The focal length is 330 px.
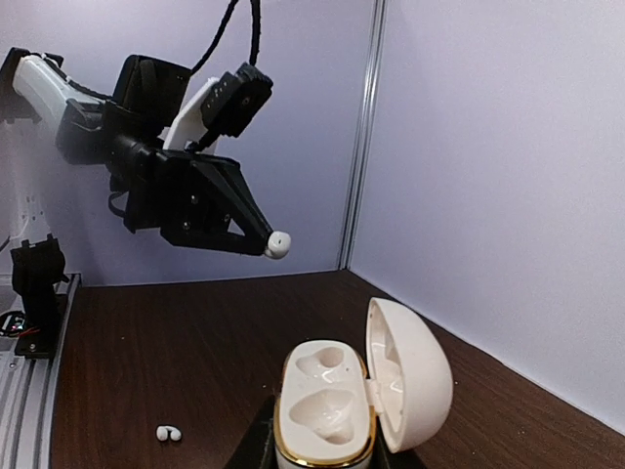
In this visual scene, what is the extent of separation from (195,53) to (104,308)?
544 mm

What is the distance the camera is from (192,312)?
583mm

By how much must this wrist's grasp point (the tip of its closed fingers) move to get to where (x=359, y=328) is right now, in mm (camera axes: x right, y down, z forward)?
(81, 132, 528)

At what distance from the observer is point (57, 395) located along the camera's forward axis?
0.296 meters

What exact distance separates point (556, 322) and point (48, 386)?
0.794 meters

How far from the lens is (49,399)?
0.930 feet

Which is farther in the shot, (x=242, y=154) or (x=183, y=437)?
(x=242, y=154)

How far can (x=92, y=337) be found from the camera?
0.430 metres

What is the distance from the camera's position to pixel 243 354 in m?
0.490

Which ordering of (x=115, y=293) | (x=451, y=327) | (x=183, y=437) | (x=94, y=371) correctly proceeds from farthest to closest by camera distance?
(x=451, y=327)
(x=115, y=293)
(x=94, y=371)
(x=183, y=437)

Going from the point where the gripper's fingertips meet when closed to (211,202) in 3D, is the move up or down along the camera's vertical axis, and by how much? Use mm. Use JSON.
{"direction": "up", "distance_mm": 76}

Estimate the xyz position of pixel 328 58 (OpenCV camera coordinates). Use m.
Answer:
(0.030, -0.457, 0.789)

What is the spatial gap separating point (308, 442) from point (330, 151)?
2.806 ft

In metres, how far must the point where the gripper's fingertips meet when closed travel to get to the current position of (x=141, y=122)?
0.277

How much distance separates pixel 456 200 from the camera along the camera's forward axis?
26.11 inches

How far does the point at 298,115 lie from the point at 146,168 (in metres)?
0.644

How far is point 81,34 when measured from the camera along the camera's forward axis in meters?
0.472

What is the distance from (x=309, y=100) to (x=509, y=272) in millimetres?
616

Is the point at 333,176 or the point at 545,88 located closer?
the point at 545,88

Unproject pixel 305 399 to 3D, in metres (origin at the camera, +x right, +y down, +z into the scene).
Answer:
(-0.003, 0.041, 0.074)

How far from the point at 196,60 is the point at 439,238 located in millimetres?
667

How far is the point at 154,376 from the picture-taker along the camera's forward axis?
1.284 ft

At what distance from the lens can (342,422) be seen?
0.073 meters

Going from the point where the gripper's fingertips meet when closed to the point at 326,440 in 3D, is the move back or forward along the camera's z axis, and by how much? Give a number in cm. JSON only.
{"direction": "back", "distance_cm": 2.8}

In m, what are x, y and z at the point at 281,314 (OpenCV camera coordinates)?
(-0.069, 0.160, 0.636)

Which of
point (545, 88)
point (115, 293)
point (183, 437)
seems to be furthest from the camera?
point (115, 293)

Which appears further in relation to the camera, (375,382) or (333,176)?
(333,176)
